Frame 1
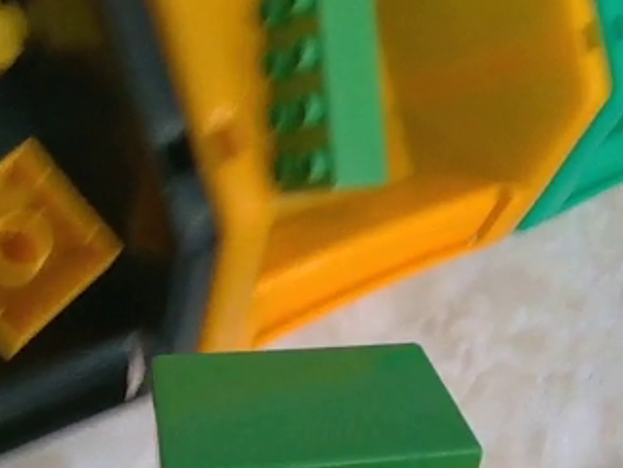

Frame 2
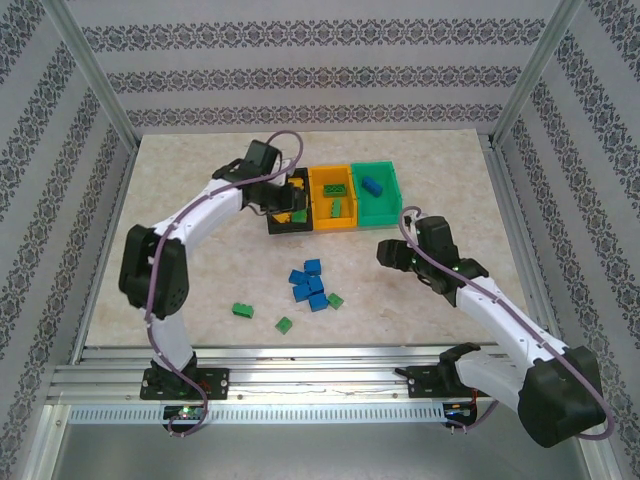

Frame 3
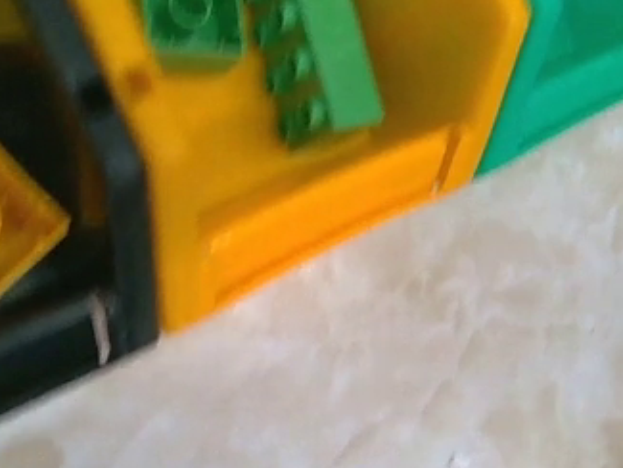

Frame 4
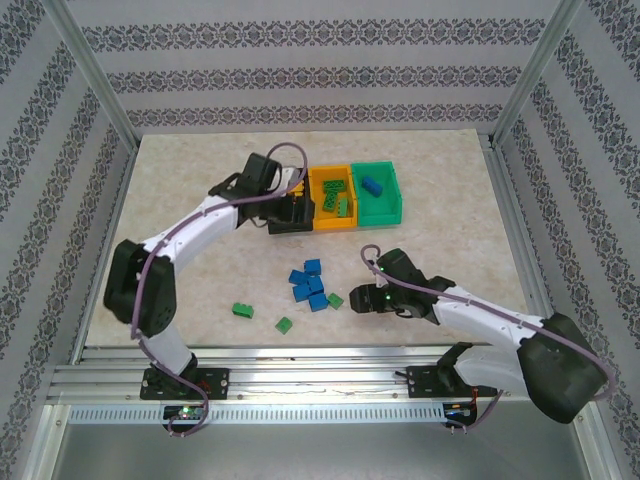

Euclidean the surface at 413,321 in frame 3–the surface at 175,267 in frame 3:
4.8 in
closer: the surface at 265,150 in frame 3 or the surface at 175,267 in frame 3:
the surface at 175,267 in frame 3
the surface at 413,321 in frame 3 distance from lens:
11.0 in
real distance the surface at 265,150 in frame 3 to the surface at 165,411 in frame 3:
3.6 in
